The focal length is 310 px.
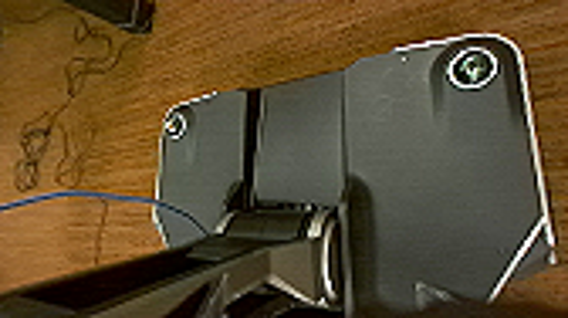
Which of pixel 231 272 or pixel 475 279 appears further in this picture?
pixel 475 279

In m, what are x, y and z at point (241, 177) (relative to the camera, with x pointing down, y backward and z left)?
(0.034, -0.555, 0.076)

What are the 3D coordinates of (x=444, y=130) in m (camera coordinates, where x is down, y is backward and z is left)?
(-0.039, -0.411, -0.218)

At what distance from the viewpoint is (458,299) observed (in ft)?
1.084

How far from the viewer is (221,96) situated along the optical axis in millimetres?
616

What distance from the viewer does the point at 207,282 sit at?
231 mm

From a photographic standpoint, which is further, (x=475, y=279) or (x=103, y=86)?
(x=103, y=86)

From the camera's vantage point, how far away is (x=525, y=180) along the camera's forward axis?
0.360 meters

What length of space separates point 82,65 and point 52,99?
0.252 metres

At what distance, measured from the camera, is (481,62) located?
0.391m

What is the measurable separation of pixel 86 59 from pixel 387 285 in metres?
1.264

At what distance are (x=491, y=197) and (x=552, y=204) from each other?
0.242 ft

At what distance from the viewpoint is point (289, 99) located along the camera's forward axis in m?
0.591

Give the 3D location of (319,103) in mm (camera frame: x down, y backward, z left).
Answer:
(-102, -556, -66)

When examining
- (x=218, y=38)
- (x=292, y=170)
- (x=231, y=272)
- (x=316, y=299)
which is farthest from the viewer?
(x=218, y=38)

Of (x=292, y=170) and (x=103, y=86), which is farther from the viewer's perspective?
(x=103, y=86)

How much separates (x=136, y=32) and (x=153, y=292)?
98.1 cm

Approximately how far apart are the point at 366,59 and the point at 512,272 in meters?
0.341

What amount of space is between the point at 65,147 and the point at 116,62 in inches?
16.32

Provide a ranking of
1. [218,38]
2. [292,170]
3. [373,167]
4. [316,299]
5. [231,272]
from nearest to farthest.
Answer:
[231,272] < [316,299] < [373,167] < [292,170] < [218,38]

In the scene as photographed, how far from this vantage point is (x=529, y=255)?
1.143ft

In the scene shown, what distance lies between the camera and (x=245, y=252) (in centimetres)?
29.9

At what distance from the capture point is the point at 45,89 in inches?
50.63
